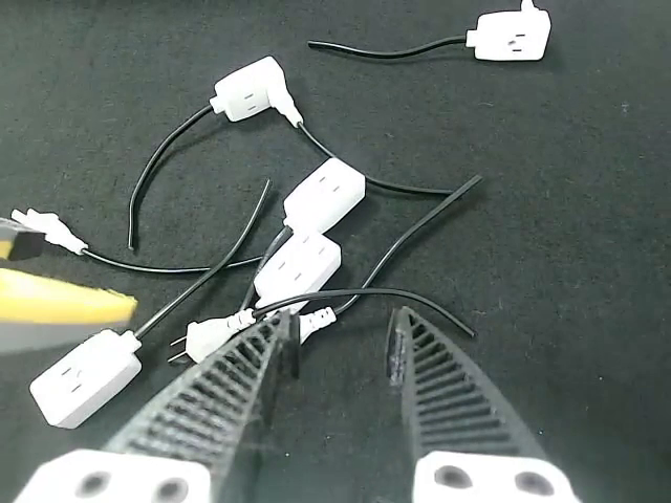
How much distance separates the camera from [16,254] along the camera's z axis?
20.7cm

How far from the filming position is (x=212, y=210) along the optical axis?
314mm

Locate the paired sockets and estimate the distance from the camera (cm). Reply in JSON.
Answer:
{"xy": [322, 194], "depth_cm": 29.0}

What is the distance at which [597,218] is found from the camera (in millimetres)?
280

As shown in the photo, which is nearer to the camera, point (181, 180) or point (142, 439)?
point (142, 439)

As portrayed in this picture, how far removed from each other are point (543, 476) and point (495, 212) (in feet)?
0.75

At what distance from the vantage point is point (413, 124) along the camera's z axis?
1.093 feet

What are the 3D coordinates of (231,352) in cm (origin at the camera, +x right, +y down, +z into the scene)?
(-2.3, 2.5, 10.9)

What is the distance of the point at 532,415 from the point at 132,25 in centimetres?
44.1

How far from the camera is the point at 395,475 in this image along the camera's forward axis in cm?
22.9

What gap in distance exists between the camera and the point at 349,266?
0.28 m

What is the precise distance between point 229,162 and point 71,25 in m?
0.25

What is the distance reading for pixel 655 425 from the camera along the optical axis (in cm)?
22.5

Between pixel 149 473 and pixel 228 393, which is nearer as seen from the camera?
pixel 149 473

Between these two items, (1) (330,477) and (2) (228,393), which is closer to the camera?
(2) (228,393)

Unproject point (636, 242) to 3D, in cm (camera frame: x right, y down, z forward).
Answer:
(17.3, -0.2, 27.0)

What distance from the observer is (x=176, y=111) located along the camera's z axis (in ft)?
1.21

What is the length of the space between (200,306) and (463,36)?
0.28 m
